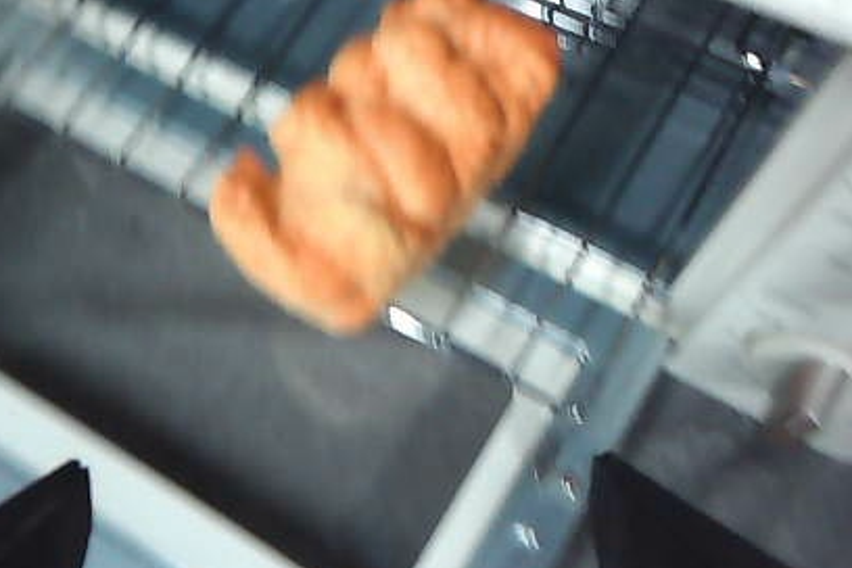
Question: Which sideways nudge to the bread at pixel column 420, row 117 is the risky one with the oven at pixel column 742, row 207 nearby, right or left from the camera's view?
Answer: Right.

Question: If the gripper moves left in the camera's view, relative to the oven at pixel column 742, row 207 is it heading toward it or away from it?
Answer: Away from it.

